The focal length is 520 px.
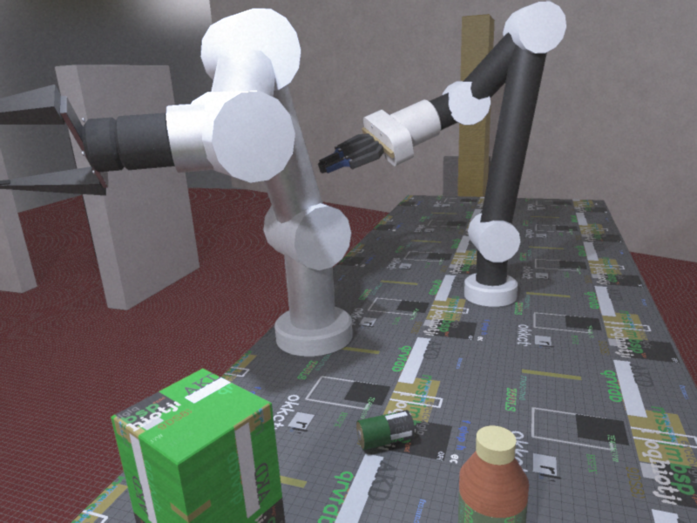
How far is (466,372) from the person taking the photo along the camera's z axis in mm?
737

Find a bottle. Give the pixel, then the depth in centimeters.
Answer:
(493,481), 39.9 centimeters

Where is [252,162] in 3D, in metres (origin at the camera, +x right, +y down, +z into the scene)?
(-0.103, -0.106, 0.557)

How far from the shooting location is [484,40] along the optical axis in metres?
2.337

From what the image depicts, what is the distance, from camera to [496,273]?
3.048 feet

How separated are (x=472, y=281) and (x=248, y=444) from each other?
71.6 cm

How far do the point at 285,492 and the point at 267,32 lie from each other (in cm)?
52.6

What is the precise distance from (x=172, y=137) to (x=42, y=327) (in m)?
2.434

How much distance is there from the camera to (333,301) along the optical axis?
81.9cm

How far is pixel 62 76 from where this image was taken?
233.1 cm

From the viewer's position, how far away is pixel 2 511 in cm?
143.4

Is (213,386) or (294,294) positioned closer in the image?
(213,386)

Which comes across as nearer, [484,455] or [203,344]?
[484,455]

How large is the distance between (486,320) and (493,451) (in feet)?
1.674

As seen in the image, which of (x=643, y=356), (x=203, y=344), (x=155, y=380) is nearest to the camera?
(x=643, y=356)

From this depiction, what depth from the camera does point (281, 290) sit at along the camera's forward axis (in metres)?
2.841

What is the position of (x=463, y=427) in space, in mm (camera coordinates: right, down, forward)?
(138, 199, 623)

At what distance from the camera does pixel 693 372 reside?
191.0 cm

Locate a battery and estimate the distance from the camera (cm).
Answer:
[385, 429], 58.5 cm
